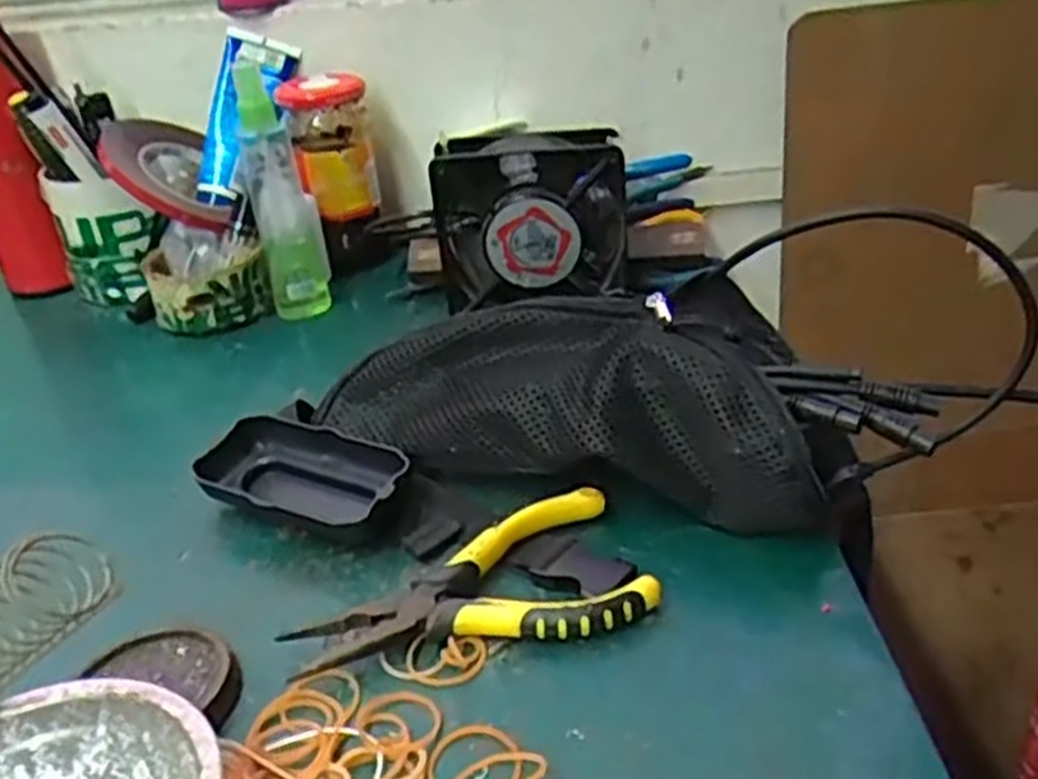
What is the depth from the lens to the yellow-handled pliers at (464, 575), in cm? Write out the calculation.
Opposite edges: (279, 639), (598, 518)
Actual size parallel to the image plane ≈ 14.7 cm
Apparent size = √((598 − 279)² + (639 − 518)²) = 341 px
Focal length ≈ 920 px
Distance = focal length × actual size / apparent size = 920 × 14.7 / 341 = 39.7 cm
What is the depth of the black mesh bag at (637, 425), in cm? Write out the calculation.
Opposite edges: (320, 402), (872, 559)
Actual size parallel to the image plane ≈ 28.7 cm
Apparent size = √((872 − 320)² + (559 − 402)²) = 574 px
Distance = focal length × actual size / apparent size = 920 × 28.7 / 574 = 46.0 cm
